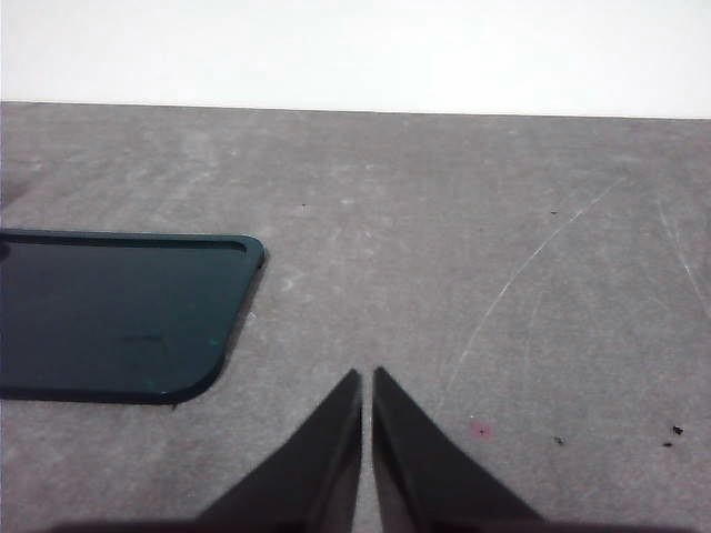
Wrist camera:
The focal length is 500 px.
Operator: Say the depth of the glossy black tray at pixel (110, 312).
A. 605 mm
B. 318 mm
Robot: B
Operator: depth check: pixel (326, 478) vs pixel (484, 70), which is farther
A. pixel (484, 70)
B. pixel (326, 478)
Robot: A
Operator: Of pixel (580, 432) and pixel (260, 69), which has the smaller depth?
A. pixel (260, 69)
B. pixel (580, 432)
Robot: B
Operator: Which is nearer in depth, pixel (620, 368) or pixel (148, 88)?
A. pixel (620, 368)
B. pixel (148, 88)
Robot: A
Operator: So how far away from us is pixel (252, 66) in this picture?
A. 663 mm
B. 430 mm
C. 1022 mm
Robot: A
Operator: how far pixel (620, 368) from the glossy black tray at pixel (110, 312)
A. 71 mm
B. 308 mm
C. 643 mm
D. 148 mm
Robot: B
